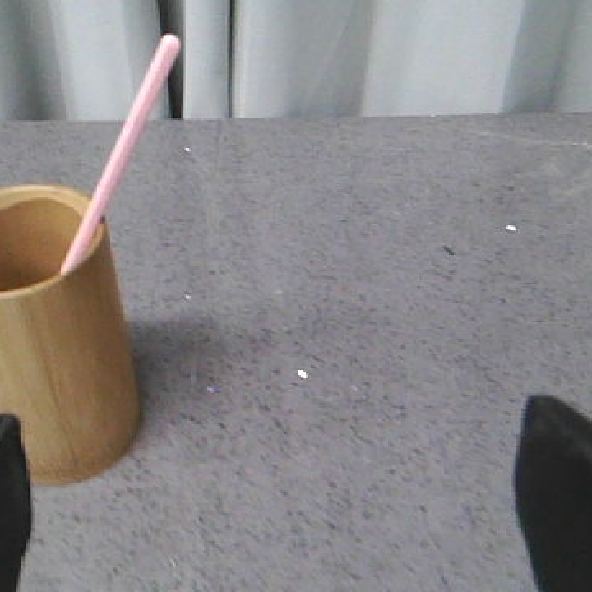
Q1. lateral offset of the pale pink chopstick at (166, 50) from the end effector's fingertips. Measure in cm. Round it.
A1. 4 cm to the left

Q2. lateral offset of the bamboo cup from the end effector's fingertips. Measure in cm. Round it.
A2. 10 cm to the left

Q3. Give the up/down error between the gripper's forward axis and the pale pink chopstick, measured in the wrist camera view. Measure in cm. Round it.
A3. 3 cm up

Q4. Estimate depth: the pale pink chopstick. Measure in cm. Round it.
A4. 33 cm

